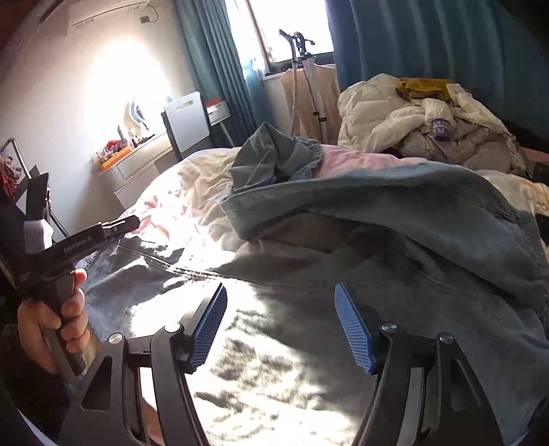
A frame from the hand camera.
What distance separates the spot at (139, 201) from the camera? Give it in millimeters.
Somewhere near 558 mm.

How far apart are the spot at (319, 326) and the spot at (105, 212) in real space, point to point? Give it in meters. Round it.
Around 1.55 m.

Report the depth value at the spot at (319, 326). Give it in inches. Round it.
Around 8 in.

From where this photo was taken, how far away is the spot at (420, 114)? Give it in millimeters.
Depth: 622 mm.

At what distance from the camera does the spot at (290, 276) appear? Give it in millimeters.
Its depth is about 249 mm.

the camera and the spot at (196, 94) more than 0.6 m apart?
yes

